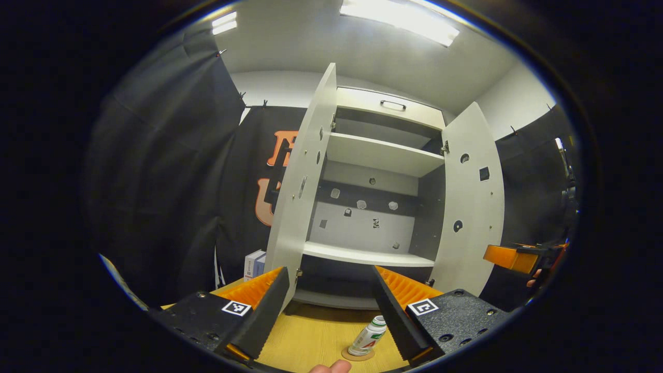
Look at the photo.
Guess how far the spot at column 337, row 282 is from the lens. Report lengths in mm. approx. 589mm
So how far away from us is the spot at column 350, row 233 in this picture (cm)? approx. 70.3cm
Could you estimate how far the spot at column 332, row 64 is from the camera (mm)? approx. 345mm
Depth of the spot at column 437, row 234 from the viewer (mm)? approx. 474mm
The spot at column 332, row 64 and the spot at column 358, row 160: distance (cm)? approx. 47.7cm
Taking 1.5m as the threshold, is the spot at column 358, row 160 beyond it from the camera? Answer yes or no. no
